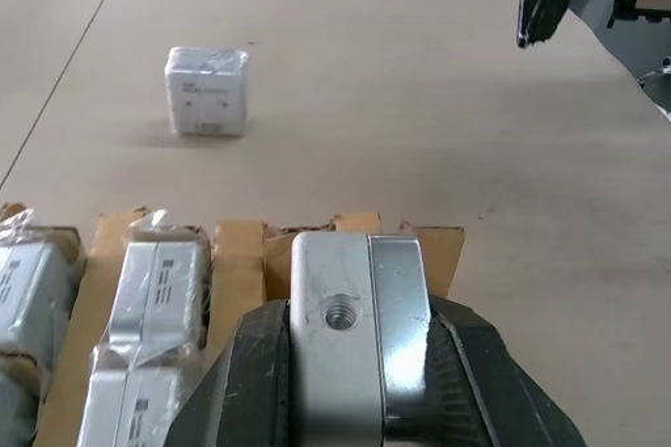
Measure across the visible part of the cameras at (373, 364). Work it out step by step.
True span ≈ 2.0 cm
Edges: (292, 366), (428, 364)
Span in the image = √((428 − 292)² + (366 − 364)²) = 136 px
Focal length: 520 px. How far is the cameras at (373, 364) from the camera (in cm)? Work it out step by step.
Distance from the camera = focal length × true span ÷ span in the image = 520 × 2.0 ÷ 136 = 7.6 cm
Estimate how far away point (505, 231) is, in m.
0.245
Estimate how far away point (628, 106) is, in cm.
32.4
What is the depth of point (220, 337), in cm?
15.8
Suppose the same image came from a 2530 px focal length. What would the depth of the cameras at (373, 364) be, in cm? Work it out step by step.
Distance from the camera = focal length × true span ÷ span in the image = 2530 × 2.0 ÷ 136 = 37.2 cm
